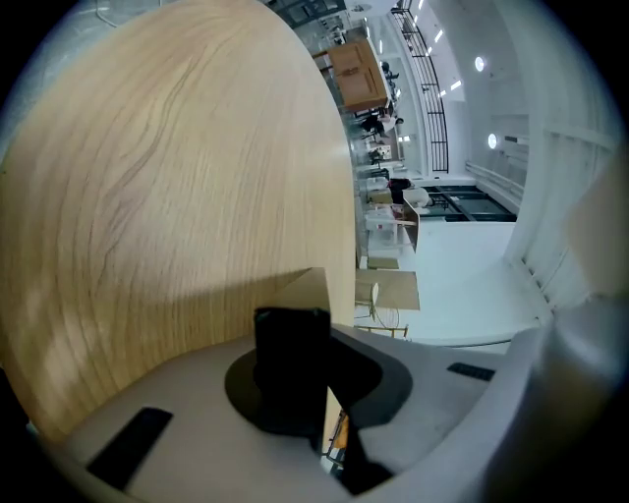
Operator: Need depth of the spot at column 289, row 138 from the camera. [cm]
Robot: 13.3cm.
Operator: How far back is the spot at column 320, row 192 relative to the spot at column 191, row 213, as seen by the camera? [cm]
Robot: 14.4cm.
Operator: Find the distance between the spot at column 374, row 221 and the camera. [cm]
Robot: 214.6cm.
Operator: If you measured from the camera, would the spot at column 421, row 319 or the spot at column 428, row 251 be closer?
Robot: The spot at column 421, row 319.
Operator: depth from camera for the spot at column 275, row 120
[cm]
Robot: 11.1cm.
Operator: What's the length of the vector from the spot at column 421, row 319 to the spot at column 289, row 138? [cm]
Robot: 199.4cm.
